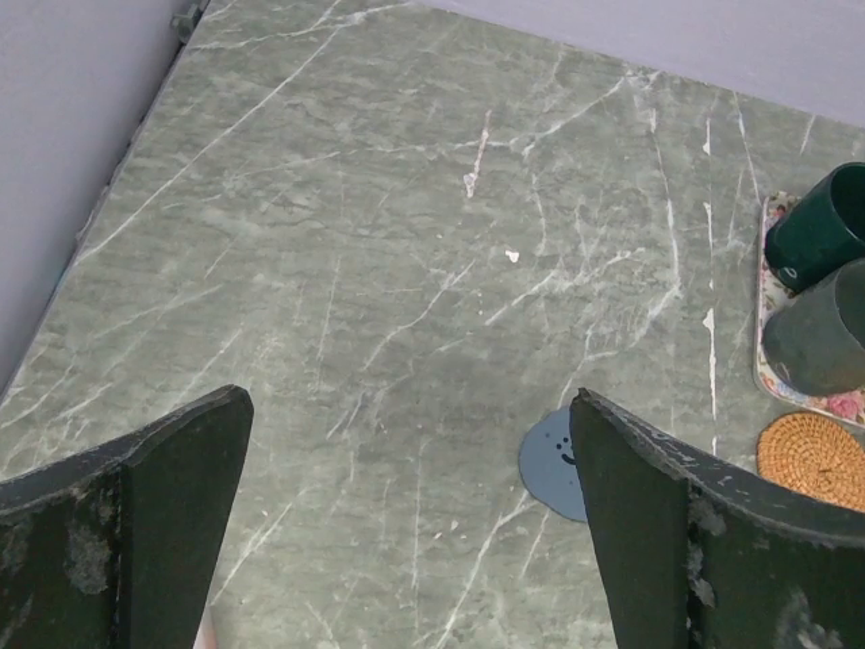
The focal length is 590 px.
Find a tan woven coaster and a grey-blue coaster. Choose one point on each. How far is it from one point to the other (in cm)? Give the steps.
Tan woven coaster: pixel (812, 459), depth ≈ 45.6 cm
Grey-blue coaster: pixel (549, 476), depth ≈ 42.0 cm
Gap in the image plane ≈ 21.6 cm
Depth gap = 45.6 − 42.0 = 3.6 cm
Total distance = √(gap in the image plane² + depth gap²) = √(21.6² + 3.6²) = 21.9 cm
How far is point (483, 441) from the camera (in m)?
0.425
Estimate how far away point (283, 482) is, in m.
0.392
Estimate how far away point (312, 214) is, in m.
0.476
